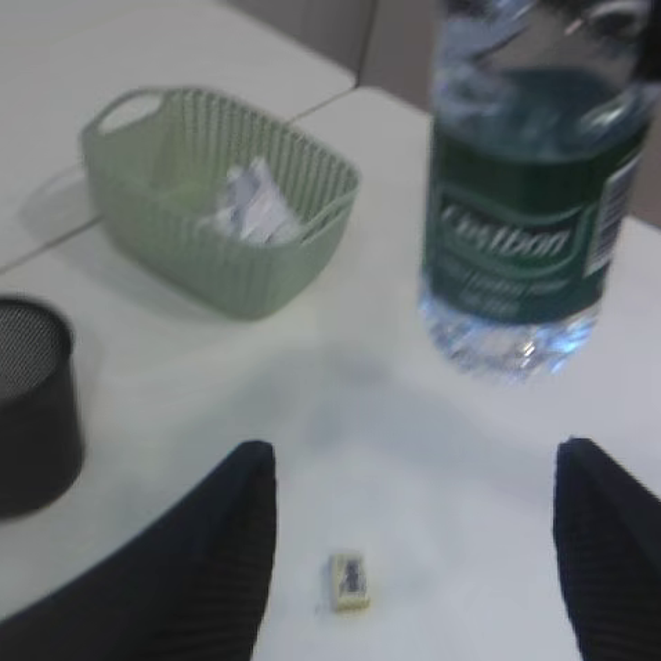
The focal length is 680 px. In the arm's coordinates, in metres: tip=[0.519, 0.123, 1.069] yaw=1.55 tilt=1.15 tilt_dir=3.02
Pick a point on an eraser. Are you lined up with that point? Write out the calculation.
Eraser: at (350, 582)
Where the gripper would land if lowered straight down: below the picture
Offset right in the picture ~ 0.033 m
Offset up in the picture ~ 0.113 m
Picture right, in the arm's axes = (cos(yaw), sin(yaw)) = (cos(1.55), sin(1.55)) = (0.021, 1.000)
Picture up, in the arm's axes = (-sin(yaw), cos(yaw)) = (-1.000, 0.021)
Move = offset right * picture right + offset up * picture up = 0.033 * (0.021, 1.000) + 0.113 * (-1.000, 0.021) = (-0.112, 0.035) m
Target = tip + move = (0.519, 0.123) + (-0.112, 0.035) = (0.407, 0.158) m
Length of the move = sqrt((-0.112)**2 + 0.035**2) = 0.117 m
Lined up (within 0.02 m)? 0.117 >= 0.02, so no
